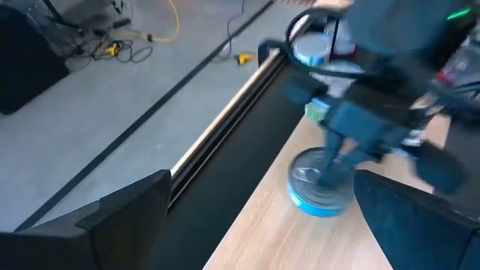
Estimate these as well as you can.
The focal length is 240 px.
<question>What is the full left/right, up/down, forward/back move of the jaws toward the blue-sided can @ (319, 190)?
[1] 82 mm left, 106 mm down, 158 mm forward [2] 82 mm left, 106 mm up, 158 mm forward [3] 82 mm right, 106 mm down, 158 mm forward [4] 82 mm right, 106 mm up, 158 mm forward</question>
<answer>3</answer>
